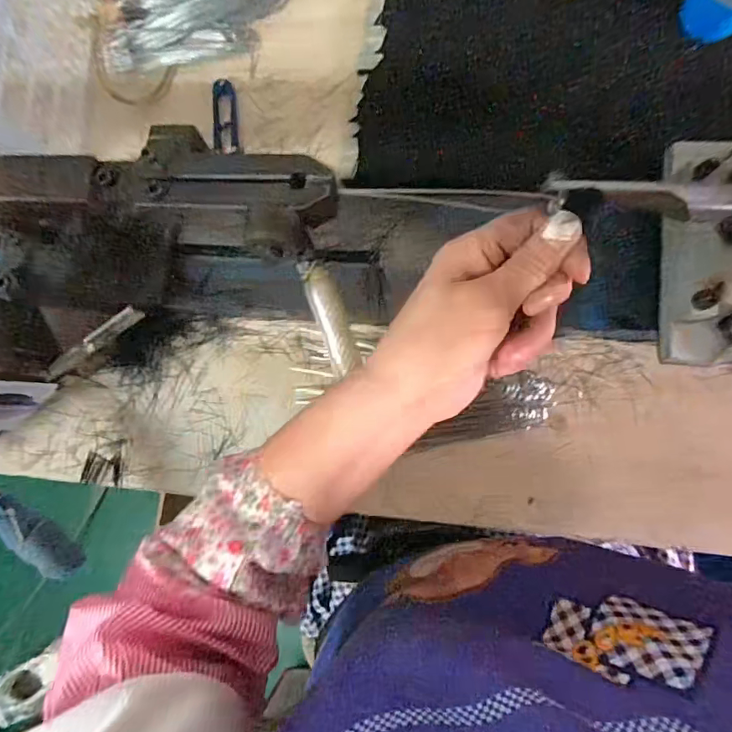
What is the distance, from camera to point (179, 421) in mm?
428

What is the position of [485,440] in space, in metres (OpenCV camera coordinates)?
(0.099, 0.062, 0.394)

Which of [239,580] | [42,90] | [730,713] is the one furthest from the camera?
[42,90]

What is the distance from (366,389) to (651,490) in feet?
0.936

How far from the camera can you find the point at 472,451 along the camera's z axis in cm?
39.6

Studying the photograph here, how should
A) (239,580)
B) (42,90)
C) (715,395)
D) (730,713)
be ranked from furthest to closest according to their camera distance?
(42,90) → (715,395) → (239,580) → (730,713)

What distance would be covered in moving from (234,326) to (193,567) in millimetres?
229

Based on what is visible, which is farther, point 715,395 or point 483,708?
point 715,395

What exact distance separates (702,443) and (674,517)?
6.2 centimetres

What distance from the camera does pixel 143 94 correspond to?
0.445 metres

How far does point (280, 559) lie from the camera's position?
0.253m

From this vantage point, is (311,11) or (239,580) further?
(311,11)

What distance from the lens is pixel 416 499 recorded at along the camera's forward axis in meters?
0.393

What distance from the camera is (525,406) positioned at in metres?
0.374

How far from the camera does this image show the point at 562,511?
383mm

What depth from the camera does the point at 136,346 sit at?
0.433 metres

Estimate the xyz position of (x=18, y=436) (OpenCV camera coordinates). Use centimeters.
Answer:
(-32.7, 6.7, 44.8)

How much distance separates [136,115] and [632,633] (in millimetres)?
539

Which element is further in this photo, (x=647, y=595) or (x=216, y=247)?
(x=216, y=247)

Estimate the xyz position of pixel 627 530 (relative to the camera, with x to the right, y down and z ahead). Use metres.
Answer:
(0.208, 0.131, 0.379)

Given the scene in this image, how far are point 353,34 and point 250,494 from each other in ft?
1.411

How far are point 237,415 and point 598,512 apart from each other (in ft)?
1.024

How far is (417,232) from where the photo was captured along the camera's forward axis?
0.377 m
